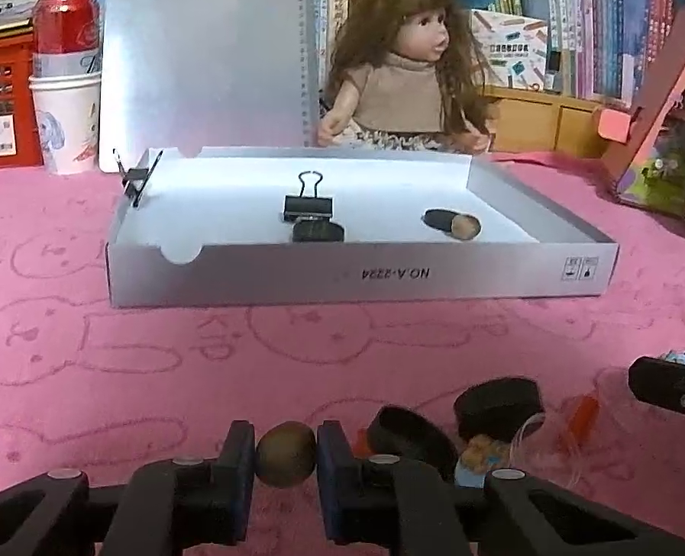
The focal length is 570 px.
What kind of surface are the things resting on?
They are resting on a pink cloth with outlined cartoon drawings.

depth of the black binder clip located at column 309, row 203
About 391 mm

What is the distance between the camera and the paper cup located at column 65, row 123?
About 486 mm

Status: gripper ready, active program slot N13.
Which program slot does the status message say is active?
Slot N13

Estimate the distance between the camera and the surface at column 131, row 338.
About 252 mm

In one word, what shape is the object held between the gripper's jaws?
Round

How much greater is the camera distance to the open white box located at column 361, row 275 than to the small brown nut located at column 286, row 464?
About 164 mm

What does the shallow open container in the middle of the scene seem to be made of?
It seems to be made of cardboard.

